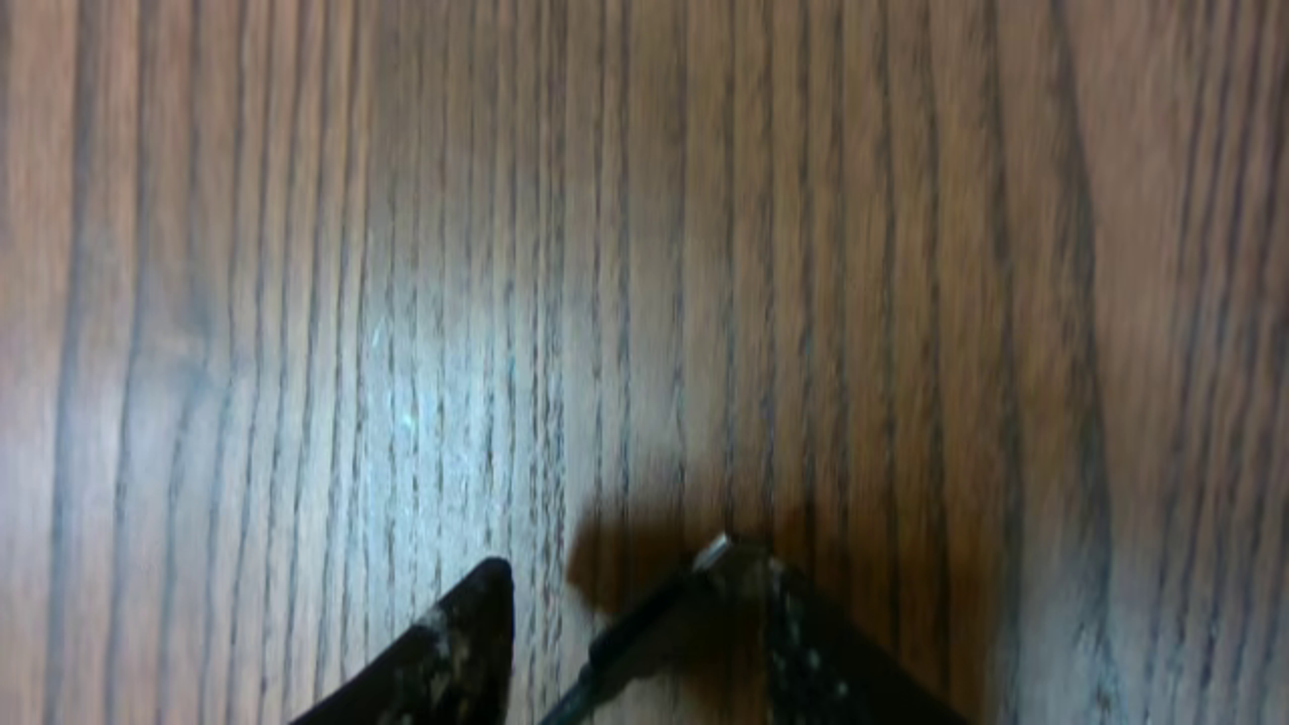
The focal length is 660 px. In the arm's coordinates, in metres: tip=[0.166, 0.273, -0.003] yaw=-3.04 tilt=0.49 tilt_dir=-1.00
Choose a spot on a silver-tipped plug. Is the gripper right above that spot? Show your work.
Silver-tipped plug: at (709, 548)
Where the gripper would land: (653, 575)
Error right in the picture ≈ 0.009 m
Error up in the picture ≈ 0.005 m
Picture right, in the arm's axes = (cos(yaw), sin(yaw)) = (cos(-3.04), sin(-3.04)) = (-0.995, -0.101)
Picture up, in the arm's axes = (-sin(yaw), cos(yaw)) = (0.101, -0.995)
Move = error right · picture right + error up · picture up = 0.009 · (-0.995, -0.101) + 0.005 · (0.101, -0.995) = (-0.008, -0.006) m
Goal = tip + move = (0.166, 0.273) + (-0.008, -0.006) = (0.158, 0.267) m
Length of the move = √((-0.008)² + (-0.006)²) = 0.010 m
Lined up (within 0.02 m)? 0.010 < 0.02, so yes
